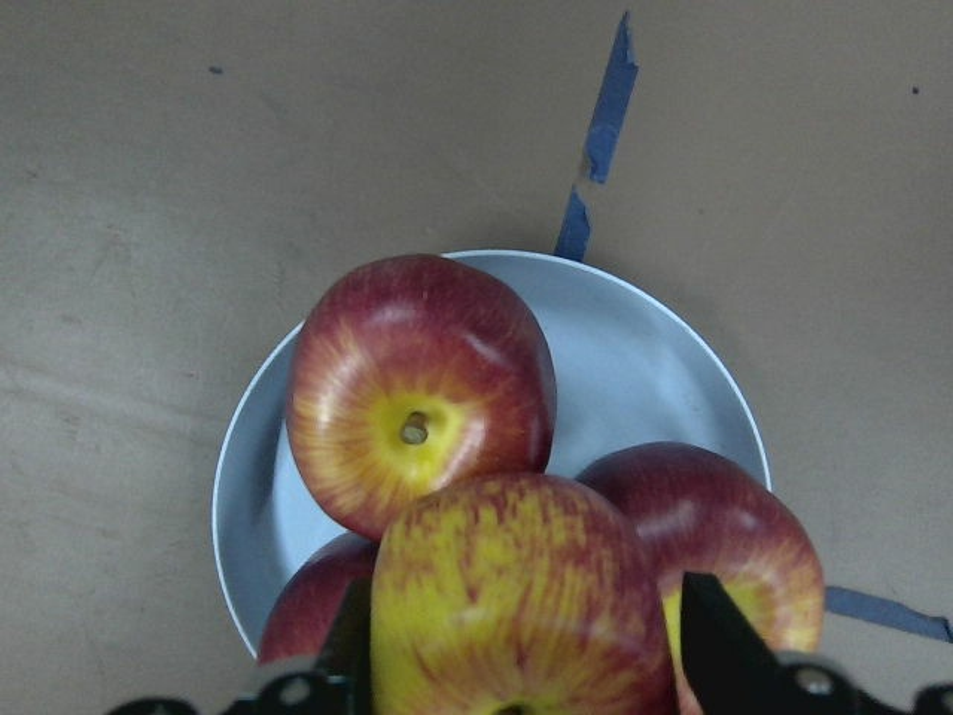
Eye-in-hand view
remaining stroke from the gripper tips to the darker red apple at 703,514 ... 0.6 inches
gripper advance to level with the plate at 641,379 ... 2.9 inches
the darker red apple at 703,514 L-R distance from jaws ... right by 1.8 inches
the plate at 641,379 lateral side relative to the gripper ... right
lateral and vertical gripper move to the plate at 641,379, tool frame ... right by 1.6 inches and up by 1.7 inches
